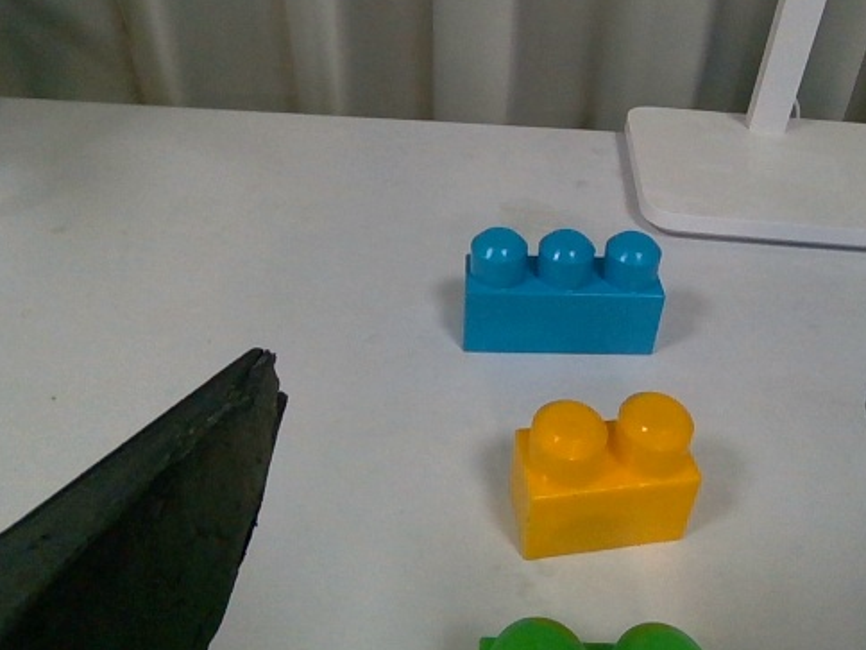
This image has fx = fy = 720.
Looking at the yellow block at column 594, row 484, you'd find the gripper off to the left in this shot.
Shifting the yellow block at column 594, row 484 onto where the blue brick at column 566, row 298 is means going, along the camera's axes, 0 cm left, 6 cm up and 9 cm forward.
